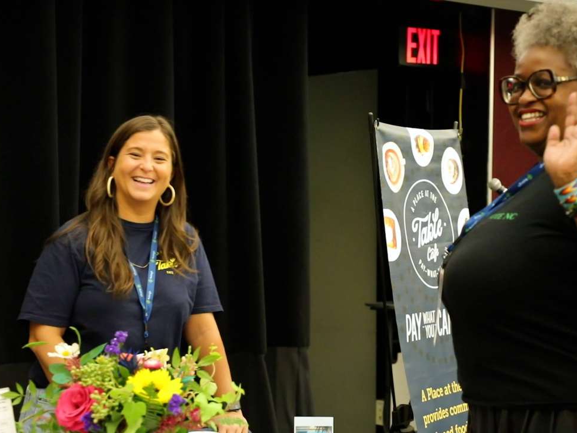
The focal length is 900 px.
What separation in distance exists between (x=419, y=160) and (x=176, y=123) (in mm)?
947

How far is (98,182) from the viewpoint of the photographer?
2.59 metres

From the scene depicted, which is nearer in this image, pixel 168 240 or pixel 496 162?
pixel 168 240

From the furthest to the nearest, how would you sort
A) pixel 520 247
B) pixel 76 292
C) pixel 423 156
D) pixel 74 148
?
1. pixel 423 156
2. pixel 74 148
3. pixel 76 292
4. pixel 520 247

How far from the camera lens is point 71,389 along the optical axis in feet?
5.49

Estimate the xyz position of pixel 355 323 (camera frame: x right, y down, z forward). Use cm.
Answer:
(35, 56, 475)

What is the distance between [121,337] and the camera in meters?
1.79

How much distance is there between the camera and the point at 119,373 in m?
1.75

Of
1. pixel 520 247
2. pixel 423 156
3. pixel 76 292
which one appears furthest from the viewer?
pixel 423 156

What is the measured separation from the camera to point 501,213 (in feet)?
4.98

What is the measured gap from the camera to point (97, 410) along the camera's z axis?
164 centimetres

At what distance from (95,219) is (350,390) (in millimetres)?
2538

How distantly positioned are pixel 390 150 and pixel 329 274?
1.62 metres

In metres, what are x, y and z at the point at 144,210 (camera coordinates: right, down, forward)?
(-0.41, -0.02, 2.59)

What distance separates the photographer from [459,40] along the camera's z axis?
13.9ft

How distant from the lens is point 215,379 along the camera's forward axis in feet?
8.78

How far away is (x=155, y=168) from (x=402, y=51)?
1.81m

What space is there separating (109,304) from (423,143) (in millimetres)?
1601

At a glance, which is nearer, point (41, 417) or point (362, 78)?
point (41, 417)

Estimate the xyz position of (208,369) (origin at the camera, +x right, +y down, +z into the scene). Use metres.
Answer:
(-0.23, 0.44, 2.62)

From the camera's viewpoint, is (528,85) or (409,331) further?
(409,331)

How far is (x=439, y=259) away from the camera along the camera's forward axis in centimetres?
352

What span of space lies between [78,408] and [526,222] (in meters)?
0.86
